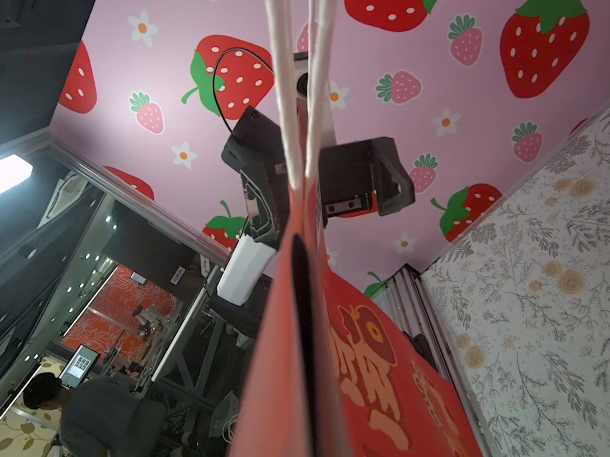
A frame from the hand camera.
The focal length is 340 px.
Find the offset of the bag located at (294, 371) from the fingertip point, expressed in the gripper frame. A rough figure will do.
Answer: Left: 0 cm, then up: 4 cm, then back: 2 cm
